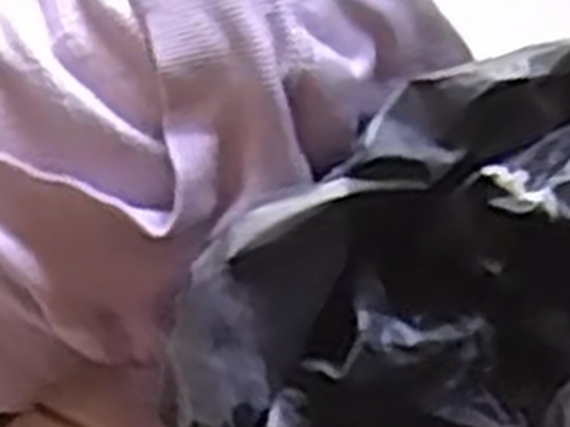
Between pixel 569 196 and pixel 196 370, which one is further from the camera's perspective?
pixel 569 196

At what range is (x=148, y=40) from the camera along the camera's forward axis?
49.9 cm

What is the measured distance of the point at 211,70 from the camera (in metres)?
0.509

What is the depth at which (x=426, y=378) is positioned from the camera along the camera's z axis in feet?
1.704

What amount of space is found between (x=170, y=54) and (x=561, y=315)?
18.5 centimetres

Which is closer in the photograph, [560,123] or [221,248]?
[221,248]

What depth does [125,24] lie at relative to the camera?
1.686 feet

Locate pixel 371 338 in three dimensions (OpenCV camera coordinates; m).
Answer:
(0.031, 0.046, 0.510)

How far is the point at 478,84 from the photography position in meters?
0.527

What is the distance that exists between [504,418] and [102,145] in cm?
18.6

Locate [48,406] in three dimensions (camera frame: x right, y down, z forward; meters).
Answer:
(-0.102, 0.084, 0.594)

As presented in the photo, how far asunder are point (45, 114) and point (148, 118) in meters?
0.040

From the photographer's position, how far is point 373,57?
52.6 centimetres

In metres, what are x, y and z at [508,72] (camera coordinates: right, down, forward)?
(0.083, -0.053, 0.526)

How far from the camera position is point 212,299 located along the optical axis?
47.6 cm

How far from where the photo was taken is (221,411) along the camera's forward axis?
47.8 centimetres

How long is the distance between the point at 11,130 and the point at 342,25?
133mm

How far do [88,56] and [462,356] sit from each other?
18.1cm

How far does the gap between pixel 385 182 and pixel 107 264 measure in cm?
11.2

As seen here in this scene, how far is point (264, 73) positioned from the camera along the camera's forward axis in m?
0.508
